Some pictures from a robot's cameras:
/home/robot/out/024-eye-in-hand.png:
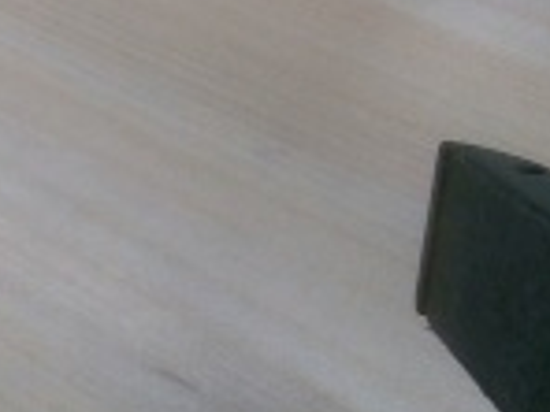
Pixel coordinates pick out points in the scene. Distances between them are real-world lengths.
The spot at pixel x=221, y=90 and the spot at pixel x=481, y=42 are 57 mm apart.
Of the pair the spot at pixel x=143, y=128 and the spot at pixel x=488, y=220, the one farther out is the spot at pixel x=143, y=128.
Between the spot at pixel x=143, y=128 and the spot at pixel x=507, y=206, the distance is 89 mm.
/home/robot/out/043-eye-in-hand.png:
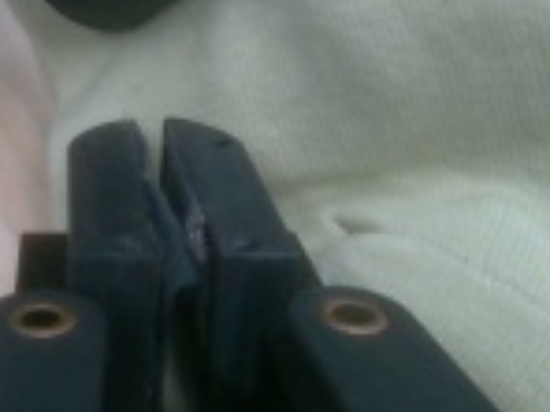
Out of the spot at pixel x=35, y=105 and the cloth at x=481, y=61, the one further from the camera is the spot at pixel x=35, y=105.
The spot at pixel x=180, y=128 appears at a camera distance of 90 mm.
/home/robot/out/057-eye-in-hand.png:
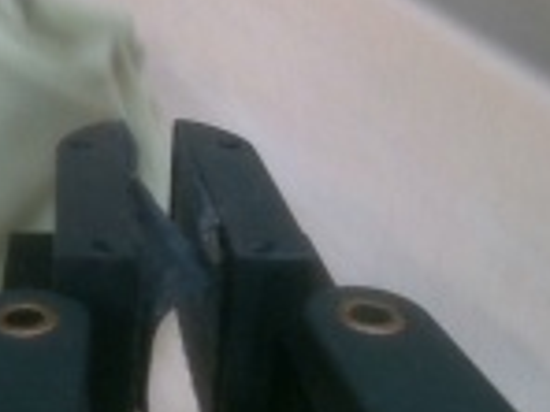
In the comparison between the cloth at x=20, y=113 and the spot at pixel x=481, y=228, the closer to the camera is the cloth at x=20, y=113.
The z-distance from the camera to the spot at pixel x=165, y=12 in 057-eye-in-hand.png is 186 mm.
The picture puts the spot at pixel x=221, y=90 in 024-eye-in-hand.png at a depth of 170 mm.
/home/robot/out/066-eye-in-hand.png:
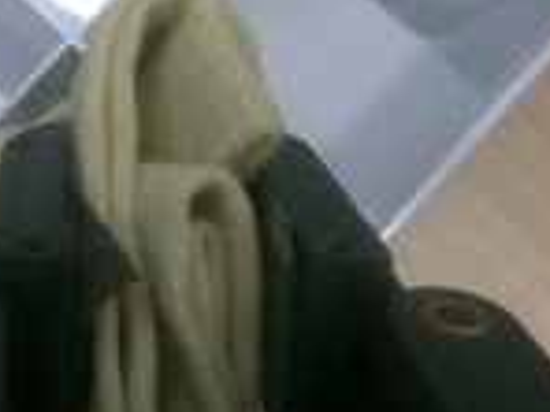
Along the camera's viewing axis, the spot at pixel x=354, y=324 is 80 mm out.
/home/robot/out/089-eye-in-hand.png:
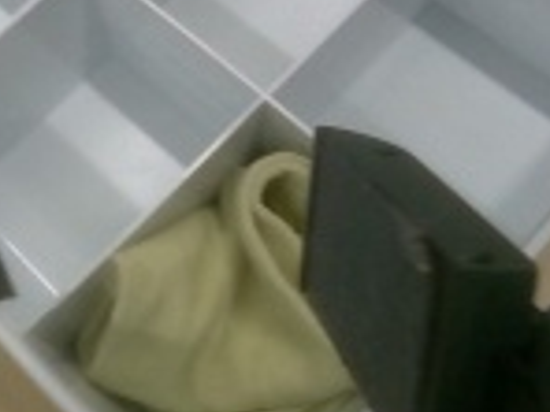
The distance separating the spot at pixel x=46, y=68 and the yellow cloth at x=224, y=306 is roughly 92 mm.
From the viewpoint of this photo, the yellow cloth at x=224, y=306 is 182 mm away.
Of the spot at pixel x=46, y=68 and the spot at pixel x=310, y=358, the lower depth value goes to the spot at pixel x=310, y=358.
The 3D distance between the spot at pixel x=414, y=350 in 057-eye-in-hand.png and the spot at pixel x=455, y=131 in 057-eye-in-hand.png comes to 109 mm.
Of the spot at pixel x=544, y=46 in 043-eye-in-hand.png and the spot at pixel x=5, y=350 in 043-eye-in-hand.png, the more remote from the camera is the spot at pixel x=544, y=46 in 043-eye-in-hand.png.
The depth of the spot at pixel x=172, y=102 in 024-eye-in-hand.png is 167 mm.
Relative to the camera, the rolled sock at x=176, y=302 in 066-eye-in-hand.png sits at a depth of 83 mm.
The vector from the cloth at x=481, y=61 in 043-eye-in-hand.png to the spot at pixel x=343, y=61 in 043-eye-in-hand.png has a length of 13 mm.
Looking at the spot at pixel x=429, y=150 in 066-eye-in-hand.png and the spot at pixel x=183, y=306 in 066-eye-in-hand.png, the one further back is the spot at pixel x=429, y=150 in 066-eye-in-hand.png.
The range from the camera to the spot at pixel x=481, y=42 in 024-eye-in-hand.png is 184 mm.
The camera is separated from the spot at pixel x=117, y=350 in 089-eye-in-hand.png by 176 mm.
